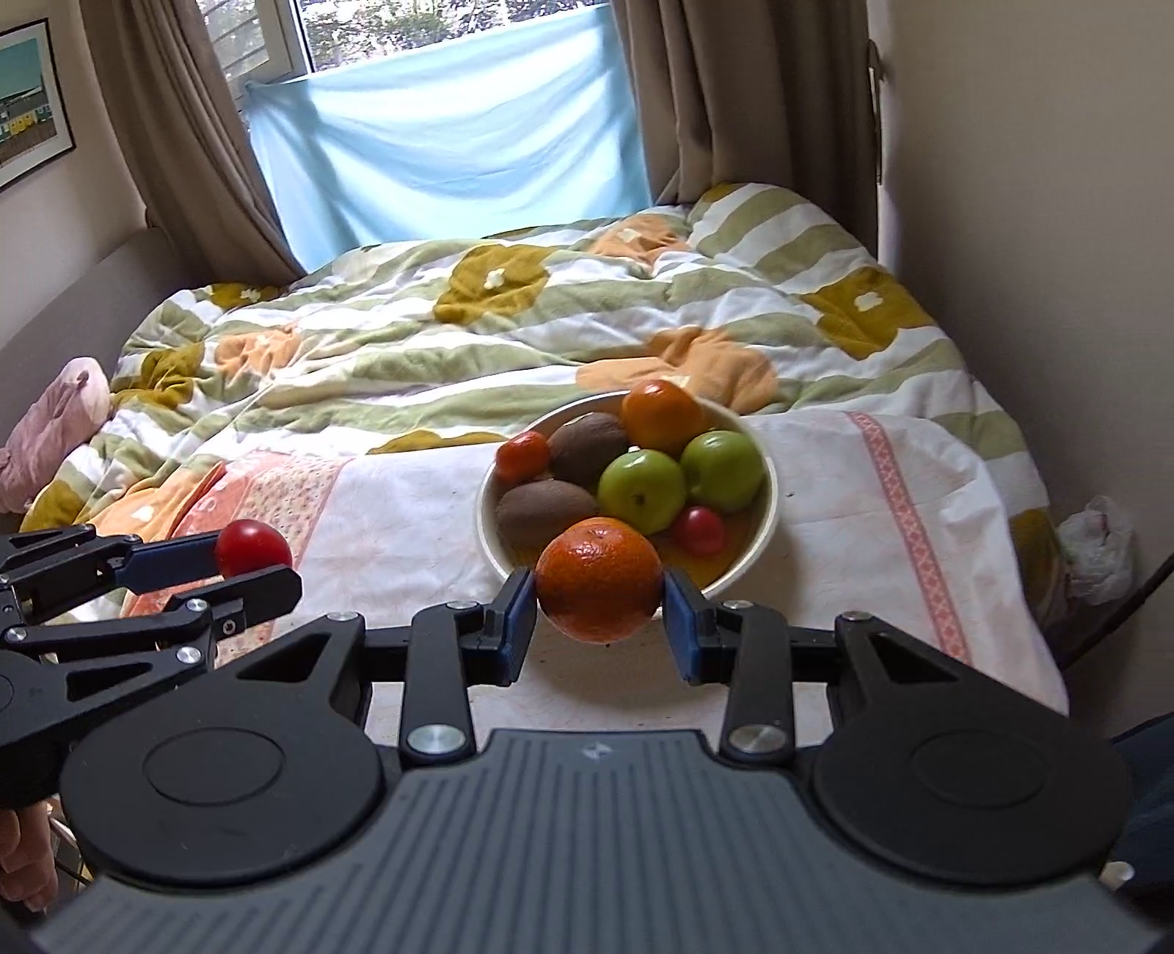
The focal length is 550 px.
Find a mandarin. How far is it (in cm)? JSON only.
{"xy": [598, 577], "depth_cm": 13.0}
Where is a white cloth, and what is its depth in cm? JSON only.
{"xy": [411, 507], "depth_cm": 42.1}
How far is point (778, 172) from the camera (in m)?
1.149
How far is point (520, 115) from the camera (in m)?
1.314
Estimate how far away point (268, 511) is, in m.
0.446
